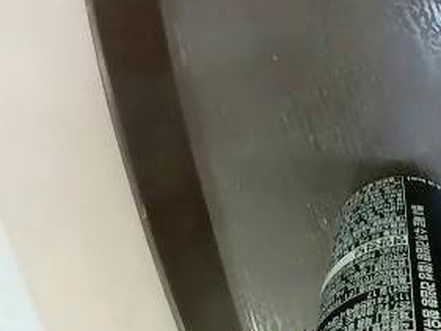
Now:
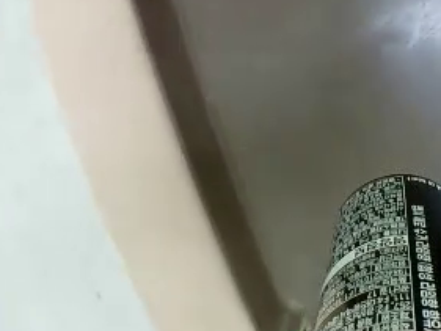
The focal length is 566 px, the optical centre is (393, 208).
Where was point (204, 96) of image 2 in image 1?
[226, 241]
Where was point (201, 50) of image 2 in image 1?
[229, 174]
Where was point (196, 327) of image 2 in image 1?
out of view
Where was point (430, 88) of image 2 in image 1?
out of view
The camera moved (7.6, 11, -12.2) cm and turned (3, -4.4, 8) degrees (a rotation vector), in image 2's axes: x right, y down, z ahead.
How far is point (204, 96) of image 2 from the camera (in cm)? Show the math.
In image 1: (226, 241)
Lens distortion: too large to triangulate
Estimated depth ≈ 36.0 cm
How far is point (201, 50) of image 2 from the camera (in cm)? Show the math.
In image 1: (229, 174)
Lens distortion: too large to triangulate
Estimated depth ≈ 35.0 cm
